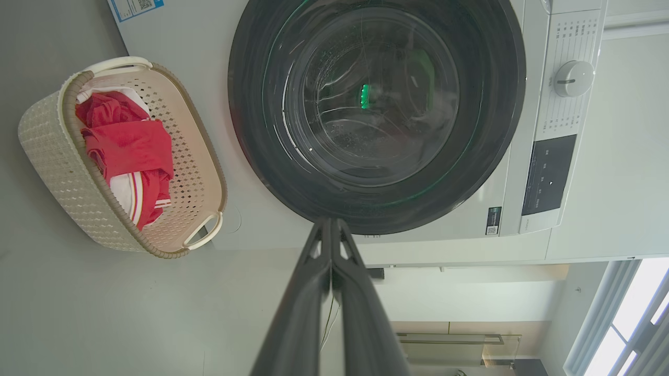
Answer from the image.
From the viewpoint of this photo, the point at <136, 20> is 44cm away.
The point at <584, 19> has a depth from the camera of 36cm.
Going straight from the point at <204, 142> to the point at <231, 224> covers 21cm.
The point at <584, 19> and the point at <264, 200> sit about 64cm from each other.
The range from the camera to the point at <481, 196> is 50cm.
